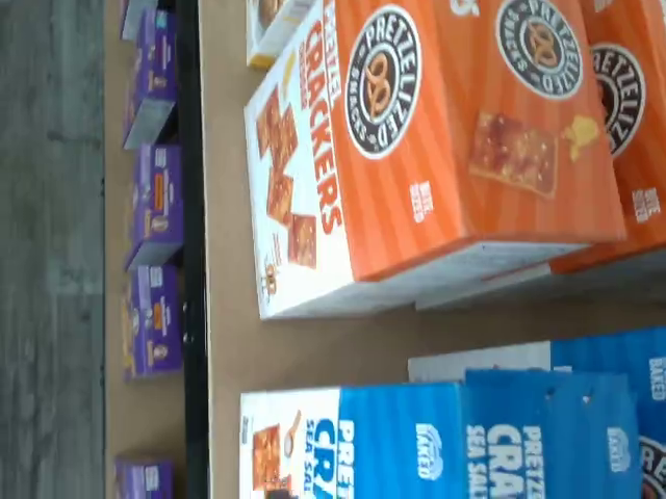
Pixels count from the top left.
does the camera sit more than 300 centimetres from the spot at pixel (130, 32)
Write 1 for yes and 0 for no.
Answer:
0
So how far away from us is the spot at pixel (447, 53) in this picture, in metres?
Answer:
0.209
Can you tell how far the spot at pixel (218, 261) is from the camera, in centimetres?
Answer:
38.2
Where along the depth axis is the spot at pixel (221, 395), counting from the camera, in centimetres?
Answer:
36.4
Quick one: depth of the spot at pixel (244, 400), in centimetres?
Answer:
35.9
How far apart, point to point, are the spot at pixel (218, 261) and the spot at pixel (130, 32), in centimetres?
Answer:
82.5
